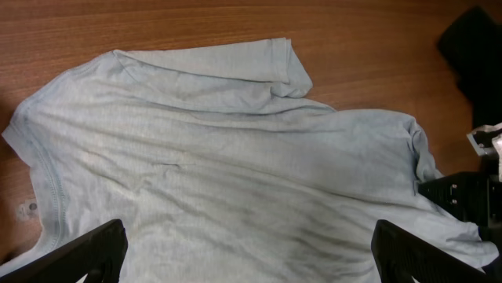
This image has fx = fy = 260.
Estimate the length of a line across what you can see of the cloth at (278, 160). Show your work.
Real size ≈ 58.2 cm
Edge pixels: (26, 162), (433, 159)
Size in pixels = √((433 − 26)² + (162 − 159)²) = 407 px
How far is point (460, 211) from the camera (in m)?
0.334
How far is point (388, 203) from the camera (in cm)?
40.3
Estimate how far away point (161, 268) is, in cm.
28.2
